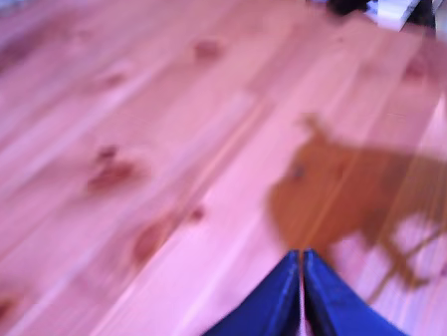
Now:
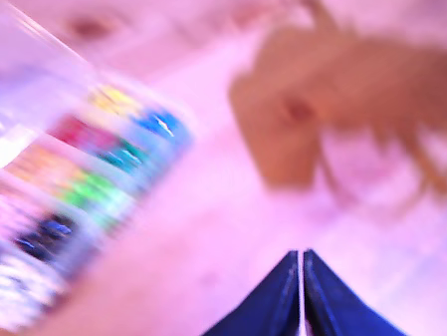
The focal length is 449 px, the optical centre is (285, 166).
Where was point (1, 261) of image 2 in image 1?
out of view
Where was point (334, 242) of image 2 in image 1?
out of view
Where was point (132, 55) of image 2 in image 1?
[39, 330]
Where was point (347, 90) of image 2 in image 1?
hidden
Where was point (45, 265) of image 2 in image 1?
out of view
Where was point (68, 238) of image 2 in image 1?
out of view
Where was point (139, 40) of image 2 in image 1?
[41, 309]
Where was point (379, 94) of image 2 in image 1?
hidden
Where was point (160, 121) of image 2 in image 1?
out of view
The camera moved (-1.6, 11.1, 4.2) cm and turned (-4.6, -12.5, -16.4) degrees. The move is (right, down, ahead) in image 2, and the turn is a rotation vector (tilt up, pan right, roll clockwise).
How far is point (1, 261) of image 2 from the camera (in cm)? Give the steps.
Match in image 1: out of view, so can't triangulate
Depth by eye ≈ 18.6 cm
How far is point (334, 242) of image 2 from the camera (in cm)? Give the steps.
Match in image 1: out of view, so can't triangulate
Depth by eye ≈ 20.7 cm
